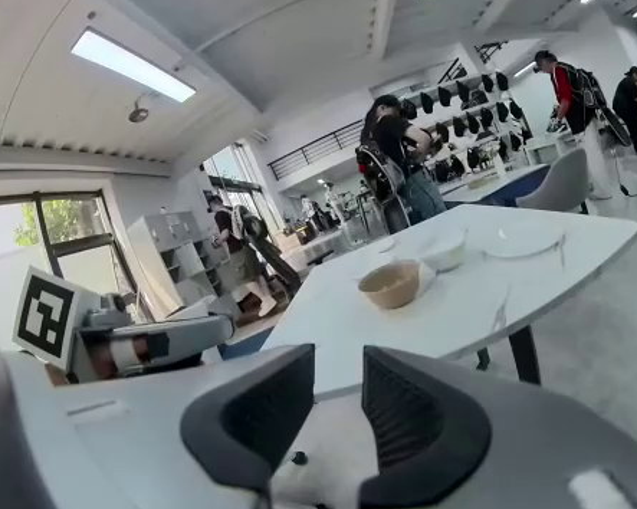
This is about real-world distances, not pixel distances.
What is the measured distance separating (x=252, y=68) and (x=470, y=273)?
298.5cm

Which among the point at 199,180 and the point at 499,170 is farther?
the point at 199,180

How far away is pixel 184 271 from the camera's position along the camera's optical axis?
2.596m

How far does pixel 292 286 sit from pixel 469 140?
2686mm

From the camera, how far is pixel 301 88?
2740 mm

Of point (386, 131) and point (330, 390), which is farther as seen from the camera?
point (386, 131)

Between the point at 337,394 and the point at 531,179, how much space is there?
1.621 meters

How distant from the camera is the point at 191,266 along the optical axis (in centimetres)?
260.8

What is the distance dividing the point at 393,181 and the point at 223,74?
2241 mm

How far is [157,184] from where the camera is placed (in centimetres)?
301.1

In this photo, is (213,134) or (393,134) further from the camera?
(213,134)

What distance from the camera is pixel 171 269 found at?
2453mm

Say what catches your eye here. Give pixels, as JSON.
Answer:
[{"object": "brown bowl", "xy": [388, 285]}]

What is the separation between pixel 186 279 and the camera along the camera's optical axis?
2.563m

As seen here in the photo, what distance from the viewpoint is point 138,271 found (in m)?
2.384

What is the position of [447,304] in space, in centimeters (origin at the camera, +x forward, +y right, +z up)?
(28.4, 18.8, -7.5)

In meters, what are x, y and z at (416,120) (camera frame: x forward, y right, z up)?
(2.186, 1.163, 1.622)

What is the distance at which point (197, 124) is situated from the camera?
2.640 m
